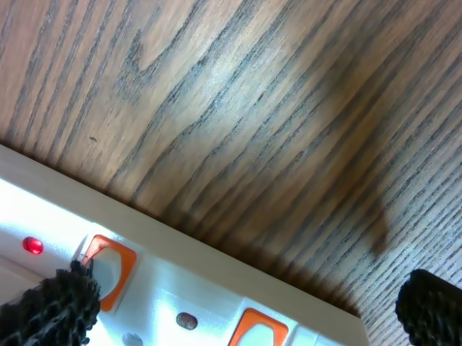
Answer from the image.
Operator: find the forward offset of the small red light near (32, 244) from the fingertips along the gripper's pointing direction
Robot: Ignoring sideways offset, the small red light near (32, 244) is ahead of the fingertips along the gripper's axis by 0.008 m.
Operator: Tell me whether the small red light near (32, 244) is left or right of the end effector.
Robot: The small red light near (32, 244) lies to the gripper's left.
